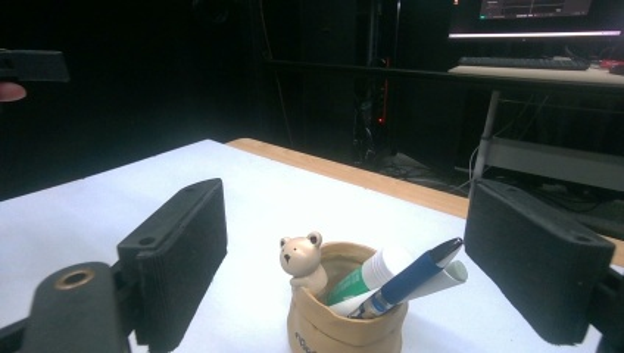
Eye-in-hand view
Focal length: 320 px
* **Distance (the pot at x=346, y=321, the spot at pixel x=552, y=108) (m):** 2.02
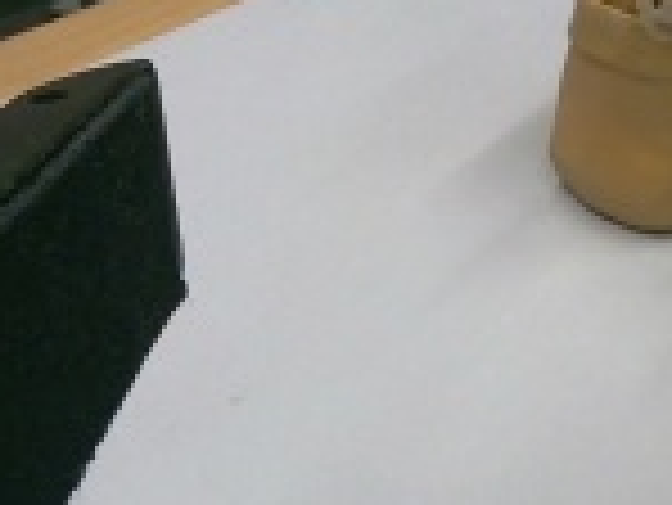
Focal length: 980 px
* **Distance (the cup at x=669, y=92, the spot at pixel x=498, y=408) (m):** 0.11
